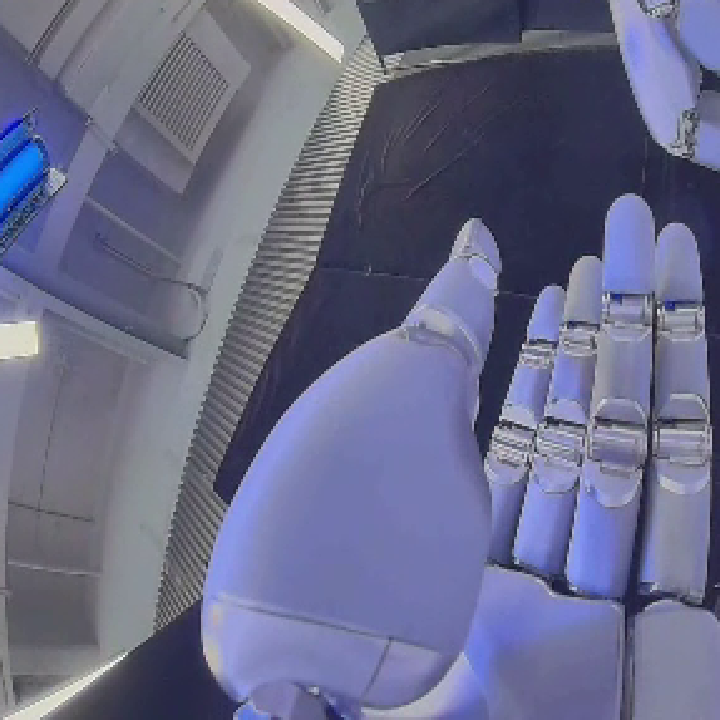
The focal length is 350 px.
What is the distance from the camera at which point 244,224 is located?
1.805m

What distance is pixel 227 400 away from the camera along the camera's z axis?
1.452 metres

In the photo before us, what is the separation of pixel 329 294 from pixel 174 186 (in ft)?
4.268

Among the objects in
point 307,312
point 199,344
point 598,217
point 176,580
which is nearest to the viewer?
point 598,217

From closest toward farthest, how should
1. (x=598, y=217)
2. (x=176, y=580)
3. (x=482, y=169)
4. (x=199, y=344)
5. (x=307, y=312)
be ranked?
(x=598, y=217)
(x=482, y=169)
(x=307, y=312)
(x=176, y=580)
(x=199, y=344)

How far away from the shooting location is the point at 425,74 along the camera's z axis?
1.127 meters

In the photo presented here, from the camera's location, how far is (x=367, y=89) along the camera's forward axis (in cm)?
137.0

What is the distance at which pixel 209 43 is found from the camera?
1.560 m

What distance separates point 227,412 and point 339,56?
1620 millimetres

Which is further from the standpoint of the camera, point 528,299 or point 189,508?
point 189,508

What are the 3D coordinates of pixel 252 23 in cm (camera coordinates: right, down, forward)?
(-75.2, -160.6, 167.2)

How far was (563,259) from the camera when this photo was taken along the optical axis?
65.4 cm

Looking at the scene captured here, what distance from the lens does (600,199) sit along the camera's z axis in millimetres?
627

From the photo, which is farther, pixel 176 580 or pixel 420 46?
pixel 176 580

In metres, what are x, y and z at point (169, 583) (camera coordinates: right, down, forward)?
(-1.003, 0.865, 1.461)

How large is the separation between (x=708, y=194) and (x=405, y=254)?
2.690ft

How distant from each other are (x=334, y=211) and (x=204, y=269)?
1.028m

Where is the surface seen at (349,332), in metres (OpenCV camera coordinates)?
(-0.030, -0.064, 0.979)

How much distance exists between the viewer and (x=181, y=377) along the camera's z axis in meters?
1.817

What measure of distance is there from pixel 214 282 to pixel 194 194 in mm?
422

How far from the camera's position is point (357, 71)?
1.487m

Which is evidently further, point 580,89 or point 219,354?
point 219,354

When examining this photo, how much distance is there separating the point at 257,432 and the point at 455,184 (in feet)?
2.887
